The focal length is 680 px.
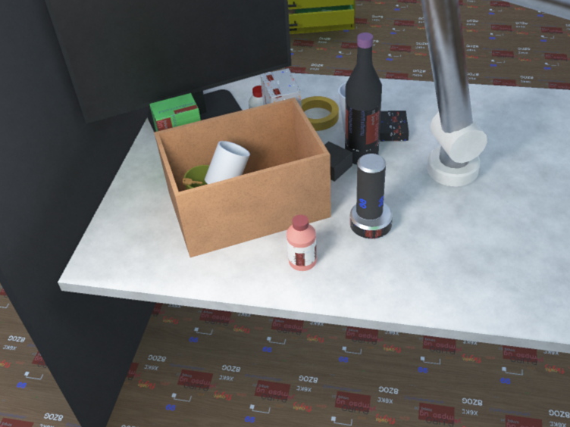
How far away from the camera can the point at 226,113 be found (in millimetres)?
1658

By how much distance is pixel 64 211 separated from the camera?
1.533 metres

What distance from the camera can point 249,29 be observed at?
1.551 meters

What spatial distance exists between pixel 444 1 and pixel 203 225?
1.940 ft

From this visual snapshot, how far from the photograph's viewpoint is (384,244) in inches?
52.71

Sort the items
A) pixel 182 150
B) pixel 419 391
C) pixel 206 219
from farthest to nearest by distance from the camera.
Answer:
1. pixel 419 391
2. pixel 182 150
3. pixel 206 219

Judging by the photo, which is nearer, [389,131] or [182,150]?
[182,150]

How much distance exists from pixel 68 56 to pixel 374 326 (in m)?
0.837

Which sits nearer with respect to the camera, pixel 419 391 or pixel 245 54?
pixel 245 54

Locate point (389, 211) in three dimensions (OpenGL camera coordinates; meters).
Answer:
(0.210, 0.004, -1.354)

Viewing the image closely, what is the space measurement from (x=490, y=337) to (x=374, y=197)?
329 mm

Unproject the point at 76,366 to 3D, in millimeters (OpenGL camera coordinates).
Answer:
(-511, -374, -1661)

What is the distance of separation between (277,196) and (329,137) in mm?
334

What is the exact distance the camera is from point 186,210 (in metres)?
1.255

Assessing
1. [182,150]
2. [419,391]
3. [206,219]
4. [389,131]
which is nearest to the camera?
[206,219]

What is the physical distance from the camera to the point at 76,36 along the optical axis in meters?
1.399

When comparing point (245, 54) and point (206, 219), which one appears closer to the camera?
point (206, 219)

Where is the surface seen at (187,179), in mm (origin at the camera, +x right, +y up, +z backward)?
(-198, 70, -1380)

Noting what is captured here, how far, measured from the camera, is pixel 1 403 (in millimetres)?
1944

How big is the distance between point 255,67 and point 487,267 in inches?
28.65

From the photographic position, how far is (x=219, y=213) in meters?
1.289

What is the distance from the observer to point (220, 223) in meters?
1.309

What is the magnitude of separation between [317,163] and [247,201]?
0.495 ft
